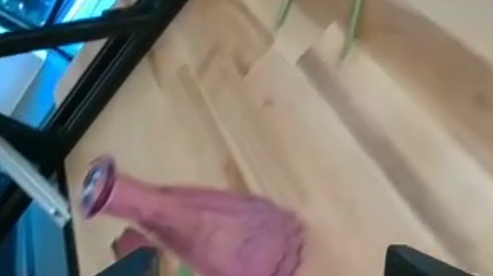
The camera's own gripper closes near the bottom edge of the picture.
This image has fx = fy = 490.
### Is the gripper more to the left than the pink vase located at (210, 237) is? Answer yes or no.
no

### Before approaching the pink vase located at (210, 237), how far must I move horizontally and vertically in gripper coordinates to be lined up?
left: 2 centimetres / down: 8 centimetres

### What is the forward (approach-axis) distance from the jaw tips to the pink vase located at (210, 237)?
17 centimetres

